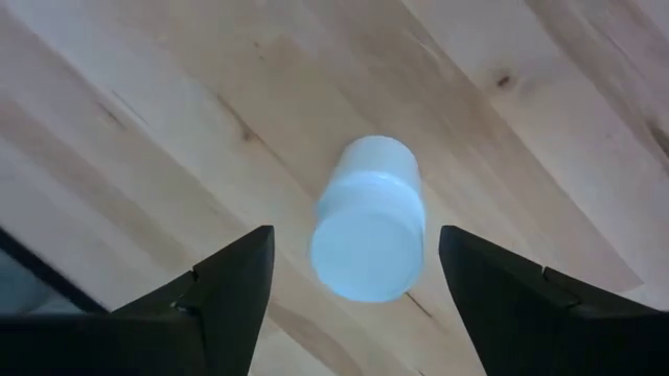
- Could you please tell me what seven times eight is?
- Fifty-six
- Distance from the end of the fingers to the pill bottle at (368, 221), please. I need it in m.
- About 0.015 m
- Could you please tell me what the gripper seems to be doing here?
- Reaching to grasp an object
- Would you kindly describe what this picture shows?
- A pale, bluish-white cylindrical object with a round end sits on a wood-plank surface between two black gripper fingers.
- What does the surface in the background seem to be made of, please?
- Light-coloured wood
